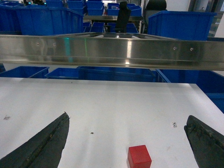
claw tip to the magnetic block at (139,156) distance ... 19.1cm
